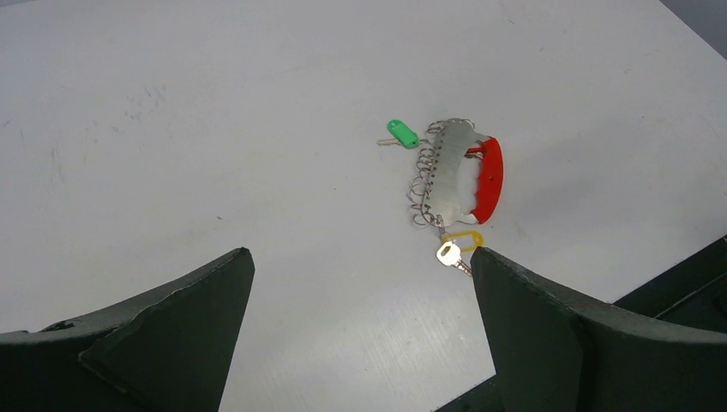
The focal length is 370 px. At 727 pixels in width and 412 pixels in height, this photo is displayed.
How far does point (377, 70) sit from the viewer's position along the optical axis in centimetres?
50.0

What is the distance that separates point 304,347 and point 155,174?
260mm

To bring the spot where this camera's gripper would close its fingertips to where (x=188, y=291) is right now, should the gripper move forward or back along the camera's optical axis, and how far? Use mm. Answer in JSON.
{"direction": "back", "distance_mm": 54}

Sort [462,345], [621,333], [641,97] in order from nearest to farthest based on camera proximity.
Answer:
[621,333]
[462,345]
[641,97]

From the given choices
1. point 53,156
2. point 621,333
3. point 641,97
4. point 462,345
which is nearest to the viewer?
point 621,333

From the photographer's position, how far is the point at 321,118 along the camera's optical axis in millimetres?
465

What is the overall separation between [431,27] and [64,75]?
49.8 cm

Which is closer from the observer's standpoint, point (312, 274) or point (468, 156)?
point (312, 274)

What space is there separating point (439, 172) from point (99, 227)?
1.252 ft

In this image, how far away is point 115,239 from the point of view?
1.284 feet

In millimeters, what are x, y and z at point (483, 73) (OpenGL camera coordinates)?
(158, 186, -505)

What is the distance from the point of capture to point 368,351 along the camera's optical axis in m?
0.36

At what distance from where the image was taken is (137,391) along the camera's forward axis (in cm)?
7.4

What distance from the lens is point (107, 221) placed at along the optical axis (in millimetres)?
399

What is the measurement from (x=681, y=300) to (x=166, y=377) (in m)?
0.49

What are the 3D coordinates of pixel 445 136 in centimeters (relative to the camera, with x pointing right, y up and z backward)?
(9.5, 9.1, -45.9)

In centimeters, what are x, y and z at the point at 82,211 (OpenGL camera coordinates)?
(-31.3, -0.2, -40.2)

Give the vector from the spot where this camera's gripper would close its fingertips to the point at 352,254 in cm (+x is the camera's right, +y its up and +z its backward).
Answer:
(-1.5, -2.9, -24.7)

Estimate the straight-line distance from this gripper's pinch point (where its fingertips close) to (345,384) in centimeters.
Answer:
24.4

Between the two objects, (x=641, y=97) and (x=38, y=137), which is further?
(x=641, y=97)

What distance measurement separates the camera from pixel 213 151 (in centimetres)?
43.9

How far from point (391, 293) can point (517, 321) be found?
282mm

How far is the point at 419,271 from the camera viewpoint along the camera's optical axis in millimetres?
391

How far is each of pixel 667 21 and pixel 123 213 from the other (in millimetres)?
800

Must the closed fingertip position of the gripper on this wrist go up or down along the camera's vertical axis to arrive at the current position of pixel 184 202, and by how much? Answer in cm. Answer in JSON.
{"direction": "up", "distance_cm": 2.7}

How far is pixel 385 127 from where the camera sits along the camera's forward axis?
46.3 centimetres
